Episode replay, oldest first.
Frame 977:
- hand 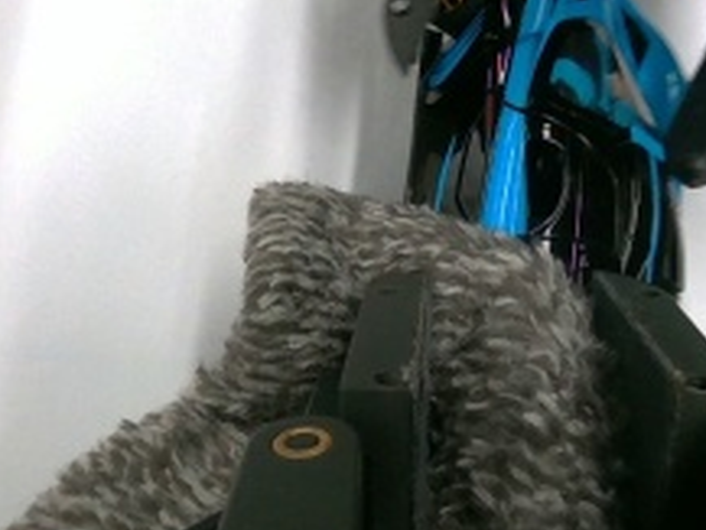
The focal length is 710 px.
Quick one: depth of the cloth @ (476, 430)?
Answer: The cloth @ (476, 430) sits about 8.7 cm away.
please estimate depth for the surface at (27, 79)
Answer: The camera is 18.1 cm from the surface at (27, 79).
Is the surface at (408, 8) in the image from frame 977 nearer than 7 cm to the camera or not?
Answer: No.
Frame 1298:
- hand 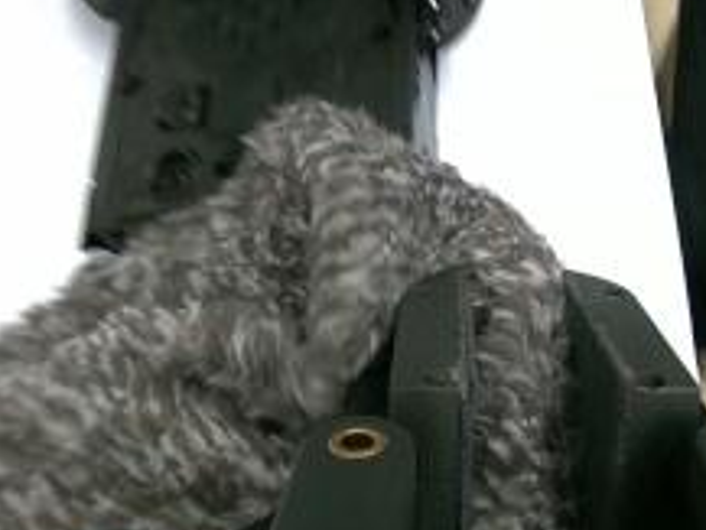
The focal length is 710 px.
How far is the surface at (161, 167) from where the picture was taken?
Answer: Maybe 13.5 cm.
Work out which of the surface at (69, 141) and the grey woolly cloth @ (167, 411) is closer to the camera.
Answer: The grey woolly cloth @ (167, 411).
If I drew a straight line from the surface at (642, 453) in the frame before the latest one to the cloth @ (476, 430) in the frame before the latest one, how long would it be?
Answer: Approximately 2.1 cm.
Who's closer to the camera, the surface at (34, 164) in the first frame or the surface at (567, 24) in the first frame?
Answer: That would be the surface at (567, 24) in the first frame.
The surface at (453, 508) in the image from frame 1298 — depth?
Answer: 7.7 cm from the camera.
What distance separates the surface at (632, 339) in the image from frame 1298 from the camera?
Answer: I'd estimate 8.5 cm.
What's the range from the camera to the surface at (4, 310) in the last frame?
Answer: Maybe 16.7 cm.
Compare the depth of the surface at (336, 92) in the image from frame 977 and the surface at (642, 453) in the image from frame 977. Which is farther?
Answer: The surface at (336, 92) in the image from frame 977 sits farther back.
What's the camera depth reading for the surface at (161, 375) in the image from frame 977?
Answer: 16.3 cm from the camera.
